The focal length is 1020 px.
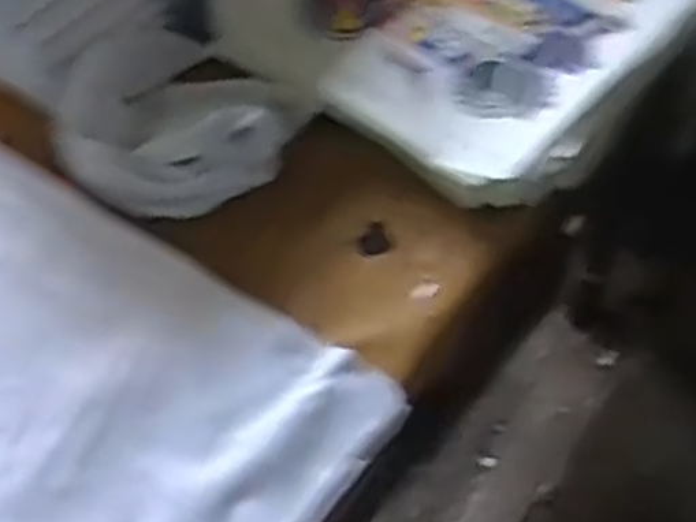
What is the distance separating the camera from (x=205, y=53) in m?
0.918

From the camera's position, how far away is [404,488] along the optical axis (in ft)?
4.711

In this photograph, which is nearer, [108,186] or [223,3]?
[108,186]

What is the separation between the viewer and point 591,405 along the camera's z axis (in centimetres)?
148.3

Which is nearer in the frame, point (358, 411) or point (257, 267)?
point (358, 411)

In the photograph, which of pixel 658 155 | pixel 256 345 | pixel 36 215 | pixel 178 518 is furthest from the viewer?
pixel 658 155

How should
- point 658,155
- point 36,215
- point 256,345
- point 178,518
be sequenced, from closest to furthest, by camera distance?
point 178,518, point 256,345, point 36,215, point 658,155

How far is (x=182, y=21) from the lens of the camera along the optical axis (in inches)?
37.33

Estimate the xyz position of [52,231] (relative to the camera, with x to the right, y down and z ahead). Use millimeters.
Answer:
(-235, -24, 818)

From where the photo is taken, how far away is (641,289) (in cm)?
151.8

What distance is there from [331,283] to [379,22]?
245mm

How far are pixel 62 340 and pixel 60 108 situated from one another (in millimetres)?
198

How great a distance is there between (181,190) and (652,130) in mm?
943

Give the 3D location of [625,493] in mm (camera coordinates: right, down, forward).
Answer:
(366, 306, 1357)

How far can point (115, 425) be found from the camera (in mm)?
718

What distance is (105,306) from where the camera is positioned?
2.556 feet

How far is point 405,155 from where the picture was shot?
811mm

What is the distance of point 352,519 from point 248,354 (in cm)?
72.5

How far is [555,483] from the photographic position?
4.642 feet

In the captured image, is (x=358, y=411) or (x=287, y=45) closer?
(x=358, y=411)

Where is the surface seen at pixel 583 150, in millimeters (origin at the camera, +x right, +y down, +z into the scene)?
(184, -86, 787)

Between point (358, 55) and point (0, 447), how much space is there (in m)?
0.418

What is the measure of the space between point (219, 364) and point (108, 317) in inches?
3.82
